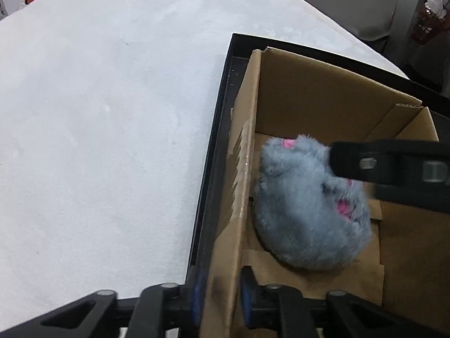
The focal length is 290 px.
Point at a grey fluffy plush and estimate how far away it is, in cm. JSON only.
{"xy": [311, 216], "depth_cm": 16.3}
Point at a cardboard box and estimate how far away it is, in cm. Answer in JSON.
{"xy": [289, 94], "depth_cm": 20.4}
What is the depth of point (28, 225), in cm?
20.6
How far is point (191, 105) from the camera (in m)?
0.269
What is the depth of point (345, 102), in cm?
20.0
